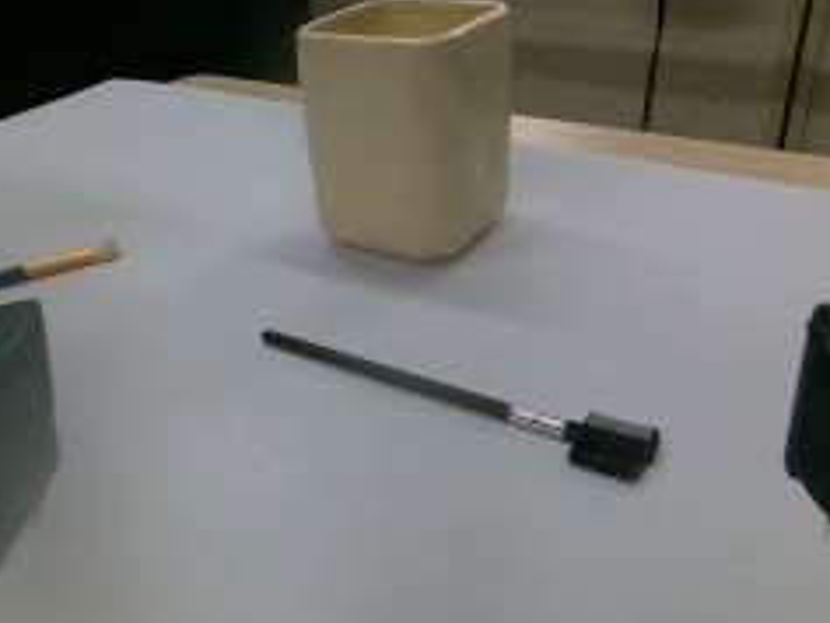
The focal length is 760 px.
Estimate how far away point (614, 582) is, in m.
0.210
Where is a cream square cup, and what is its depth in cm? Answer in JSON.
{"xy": [407, 127], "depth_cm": 33.0}
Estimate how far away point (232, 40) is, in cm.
138.3
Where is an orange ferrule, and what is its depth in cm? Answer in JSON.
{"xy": [61, 264], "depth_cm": 40.0}
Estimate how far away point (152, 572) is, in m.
0.228
